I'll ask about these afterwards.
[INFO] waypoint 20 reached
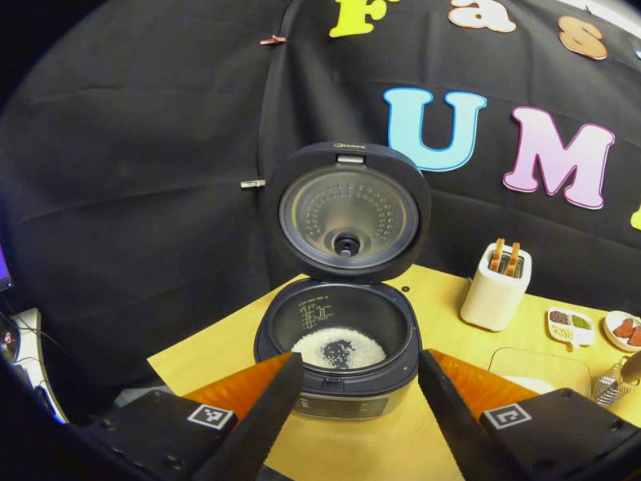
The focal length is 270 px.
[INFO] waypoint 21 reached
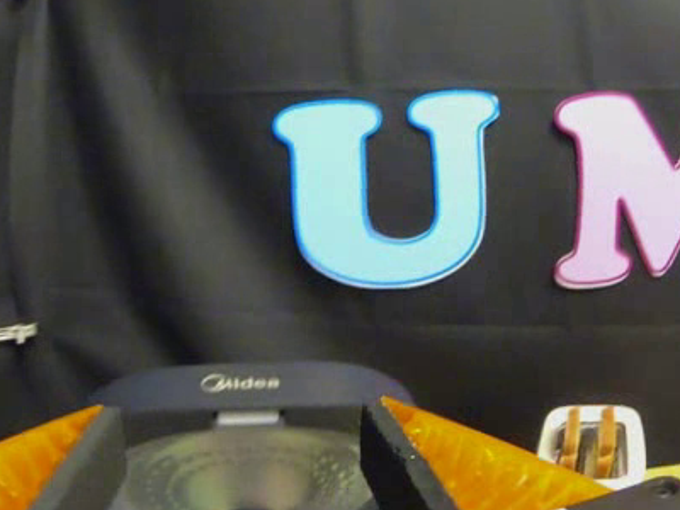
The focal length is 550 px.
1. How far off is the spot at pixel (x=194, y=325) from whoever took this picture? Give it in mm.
It's 882 mm away.
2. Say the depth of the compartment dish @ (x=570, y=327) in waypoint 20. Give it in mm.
Depth: 395 mm.
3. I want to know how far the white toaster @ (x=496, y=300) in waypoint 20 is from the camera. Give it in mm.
The white toaster @ (x=496, y=300) in waypoint 20 sits about 442 mm away.
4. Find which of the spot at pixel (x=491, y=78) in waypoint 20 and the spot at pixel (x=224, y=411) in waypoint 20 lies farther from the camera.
Looks like the spot at pixel (x=491, y=78) in waypoint 20.
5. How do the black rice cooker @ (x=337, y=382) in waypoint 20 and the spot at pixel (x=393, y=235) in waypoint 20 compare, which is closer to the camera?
The black rice cooker @ (x=337, y=382) in waypoint 20 is closer.
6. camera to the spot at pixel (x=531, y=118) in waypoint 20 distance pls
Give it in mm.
About 488 mm.
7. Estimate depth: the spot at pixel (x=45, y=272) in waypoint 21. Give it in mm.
The depth is 916 mm.
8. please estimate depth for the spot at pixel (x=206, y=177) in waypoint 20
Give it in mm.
Its depth is about 857 mm.
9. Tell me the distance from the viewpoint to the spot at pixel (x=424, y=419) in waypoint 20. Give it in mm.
Depth: 291 mm.
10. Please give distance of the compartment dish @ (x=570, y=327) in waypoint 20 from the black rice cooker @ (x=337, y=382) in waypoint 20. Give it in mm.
~636 mm
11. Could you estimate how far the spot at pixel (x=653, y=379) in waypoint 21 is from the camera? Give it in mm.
Somewhere near 701 mm.
